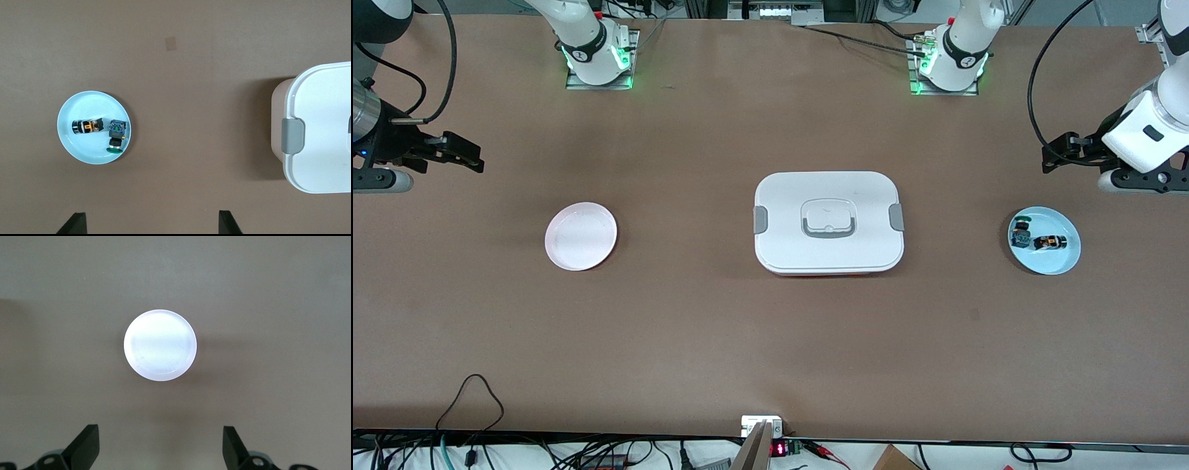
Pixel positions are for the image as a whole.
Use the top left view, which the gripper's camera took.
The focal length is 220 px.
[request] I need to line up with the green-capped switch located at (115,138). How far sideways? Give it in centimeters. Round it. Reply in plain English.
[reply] The lateral shift required before the jaws line up with the green-capped switch located at (115,138) is 12 centimeters to the left.
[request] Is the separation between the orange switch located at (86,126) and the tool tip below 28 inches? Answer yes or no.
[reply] yes
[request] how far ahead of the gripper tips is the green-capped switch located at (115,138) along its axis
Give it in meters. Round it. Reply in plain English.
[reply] Projected onto the approach axis, the distance from the fingertips to the green-capped switch located at (115,138) comes to 0.38 meters.
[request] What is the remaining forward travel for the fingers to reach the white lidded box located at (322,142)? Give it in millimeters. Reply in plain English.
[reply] The white lidded box located at (322,142) lies ahead of the gripper tips, along the gripper axis, by 233 millimeters.
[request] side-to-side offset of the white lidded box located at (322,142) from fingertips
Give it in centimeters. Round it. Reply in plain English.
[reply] The TCP must translate sideways to align with the white lidded box located at (322,142), by 28 centimeters to the right.
